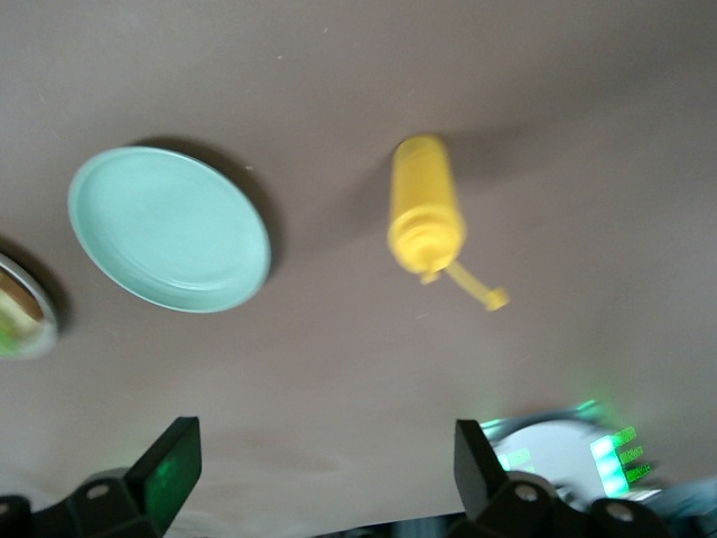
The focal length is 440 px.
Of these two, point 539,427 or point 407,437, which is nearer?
point 539,427

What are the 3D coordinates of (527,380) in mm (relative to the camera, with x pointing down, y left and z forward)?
(145, -220, 572)

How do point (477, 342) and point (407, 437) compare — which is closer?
point (477, 342)

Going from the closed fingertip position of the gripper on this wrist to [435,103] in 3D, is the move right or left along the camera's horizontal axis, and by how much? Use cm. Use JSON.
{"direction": "right", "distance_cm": 7.3}

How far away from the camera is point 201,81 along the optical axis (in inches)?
14.55

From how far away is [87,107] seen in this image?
15.39 inches

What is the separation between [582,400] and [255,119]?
54.4cm

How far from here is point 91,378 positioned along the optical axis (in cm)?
64.5

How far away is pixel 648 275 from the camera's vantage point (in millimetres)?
455

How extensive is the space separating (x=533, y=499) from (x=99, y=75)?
443 millimetres

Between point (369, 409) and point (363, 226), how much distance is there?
313 mm

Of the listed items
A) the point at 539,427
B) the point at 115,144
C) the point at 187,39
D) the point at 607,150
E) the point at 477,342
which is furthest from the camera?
the point at 539,427

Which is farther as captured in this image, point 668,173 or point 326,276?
point 326,276

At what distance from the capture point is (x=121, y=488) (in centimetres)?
10.7

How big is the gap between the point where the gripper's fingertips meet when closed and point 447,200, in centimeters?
18.2

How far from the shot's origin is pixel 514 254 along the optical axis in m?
0.453

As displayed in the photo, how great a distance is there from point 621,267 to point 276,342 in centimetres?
41.2

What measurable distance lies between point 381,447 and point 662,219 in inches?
20.06

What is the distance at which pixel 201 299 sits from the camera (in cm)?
50.2

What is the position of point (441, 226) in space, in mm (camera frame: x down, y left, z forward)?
(-27, -50, 271)

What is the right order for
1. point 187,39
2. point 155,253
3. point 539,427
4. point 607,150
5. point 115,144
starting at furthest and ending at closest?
point 539,427, point 155,253, point 115,144, point 607,150, point 187,39

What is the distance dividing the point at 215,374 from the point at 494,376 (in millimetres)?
387

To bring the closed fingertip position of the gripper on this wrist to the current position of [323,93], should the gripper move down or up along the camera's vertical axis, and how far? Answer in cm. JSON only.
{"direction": "up", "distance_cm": 21.1}

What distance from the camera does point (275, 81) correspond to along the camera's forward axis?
1.197ft

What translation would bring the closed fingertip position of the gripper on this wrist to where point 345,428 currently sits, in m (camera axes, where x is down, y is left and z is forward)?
(0.186, 0.014, 0.508)

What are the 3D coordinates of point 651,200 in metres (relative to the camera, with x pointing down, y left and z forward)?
(-0.066, -0.273, 0.404)

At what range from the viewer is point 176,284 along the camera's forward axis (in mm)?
503
